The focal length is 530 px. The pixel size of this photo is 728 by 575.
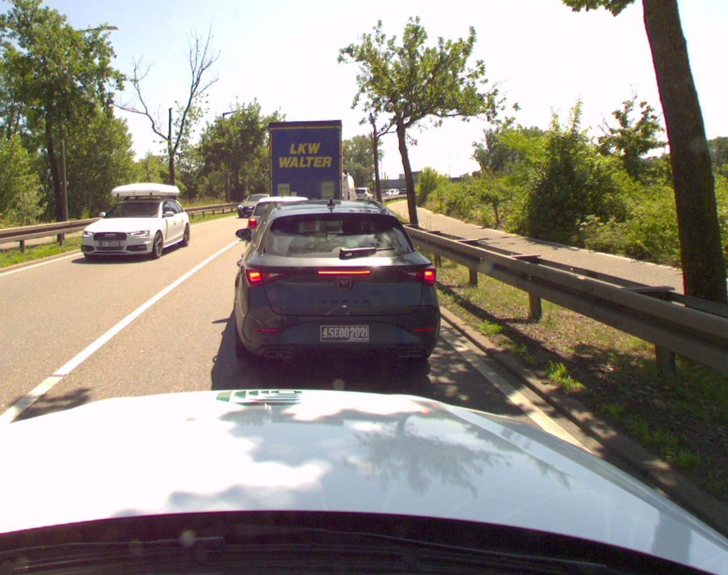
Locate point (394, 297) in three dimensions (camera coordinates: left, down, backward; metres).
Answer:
(-0.18, 0.06, -4.13)

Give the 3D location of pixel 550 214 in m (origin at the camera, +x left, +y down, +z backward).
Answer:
(-4.35, -1.84, -14.07)

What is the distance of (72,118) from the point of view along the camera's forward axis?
580 inches

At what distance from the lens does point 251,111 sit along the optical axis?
120 feet

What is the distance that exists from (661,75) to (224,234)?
16307 mm

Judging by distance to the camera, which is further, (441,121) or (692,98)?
(441,121)

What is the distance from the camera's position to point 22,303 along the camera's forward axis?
684 centimetres

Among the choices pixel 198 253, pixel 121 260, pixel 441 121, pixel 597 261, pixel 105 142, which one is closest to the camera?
pixel 597 261

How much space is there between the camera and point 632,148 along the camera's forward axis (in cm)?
1858

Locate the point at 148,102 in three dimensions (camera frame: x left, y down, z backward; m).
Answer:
(10.75, -8.90, -23.92)

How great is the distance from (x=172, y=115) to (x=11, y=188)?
29.4 ft

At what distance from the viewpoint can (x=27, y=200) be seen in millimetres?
21818

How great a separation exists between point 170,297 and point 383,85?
9.50m

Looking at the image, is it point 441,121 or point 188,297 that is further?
point 441,121

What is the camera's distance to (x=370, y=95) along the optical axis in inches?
628

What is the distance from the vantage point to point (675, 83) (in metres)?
4.71

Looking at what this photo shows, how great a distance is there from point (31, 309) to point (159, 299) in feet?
5.56

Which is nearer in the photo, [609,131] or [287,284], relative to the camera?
[287,284]

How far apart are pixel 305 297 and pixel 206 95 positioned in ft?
83.8

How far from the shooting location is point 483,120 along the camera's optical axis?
14.2 meters

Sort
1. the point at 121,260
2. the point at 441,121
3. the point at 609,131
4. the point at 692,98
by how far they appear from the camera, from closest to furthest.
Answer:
1. the point at 692,98
2. the point at 121,260
3. the point at 441,121
4. the point at 609,131

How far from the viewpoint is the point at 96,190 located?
26.3 m

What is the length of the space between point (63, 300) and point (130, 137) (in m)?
26.1
